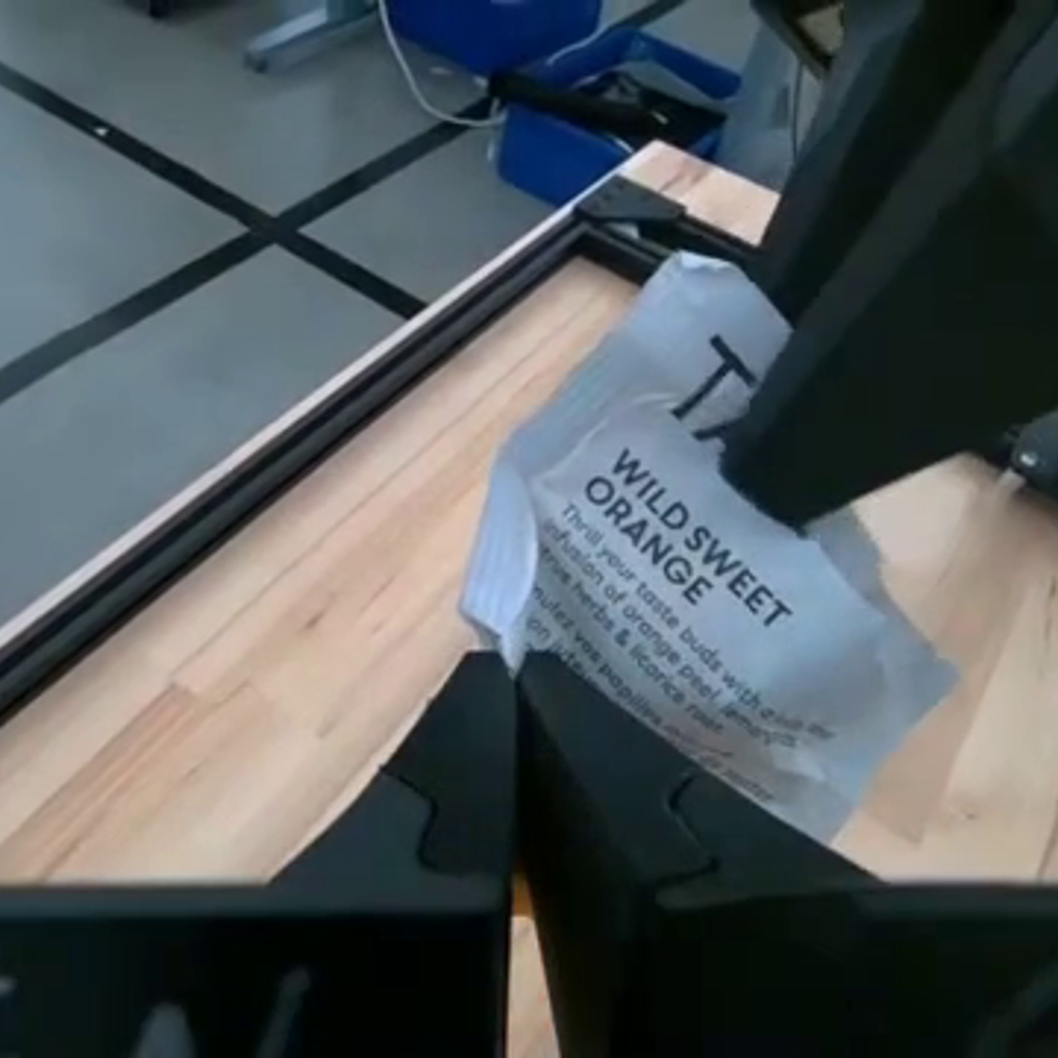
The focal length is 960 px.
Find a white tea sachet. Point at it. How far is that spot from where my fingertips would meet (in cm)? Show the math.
Where the fingertips would meet: at (516, 704), depth ≈ 11.0 cm
White tea sachet: at (715, 589), depth ≈ 10.6 cm
Forward = object depth - fingertip depth = 10.6 - 11.0 = -0.4 cm
Right of the fingertips ≈ 2.2 cm
Down from the fingertips ≈ -1.3 cm
Straight-line distance = √(forward² + right² + down²) = √((-0.4)² + 2.2² + (-1.3)²) = 2.6 cm
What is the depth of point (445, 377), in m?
0.571
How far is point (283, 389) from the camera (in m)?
1.773
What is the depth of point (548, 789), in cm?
8.1
